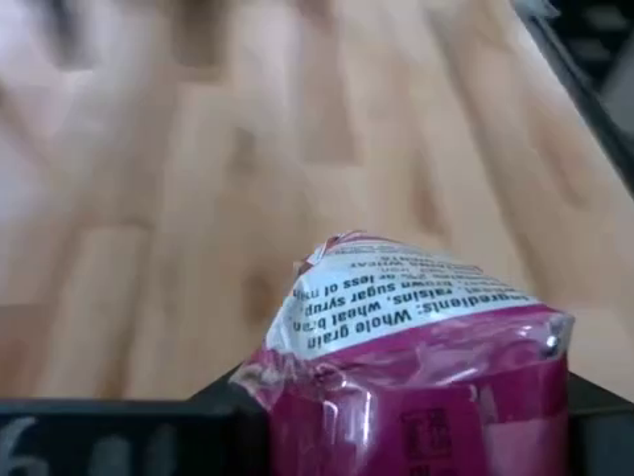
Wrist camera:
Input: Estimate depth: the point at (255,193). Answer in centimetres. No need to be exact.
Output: 29 cm
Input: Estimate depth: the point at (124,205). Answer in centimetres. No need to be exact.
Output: 29 cm
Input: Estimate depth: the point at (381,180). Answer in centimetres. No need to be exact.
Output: 29 cm
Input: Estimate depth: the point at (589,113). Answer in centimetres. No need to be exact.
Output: 32 cm
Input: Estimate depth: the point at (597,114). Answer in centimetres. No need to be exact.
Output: 32 cm
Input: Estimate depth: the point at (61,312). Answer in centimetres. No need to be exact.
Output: 25 cm
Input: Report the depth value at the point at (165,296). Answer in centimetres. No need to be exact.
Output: 25 cm
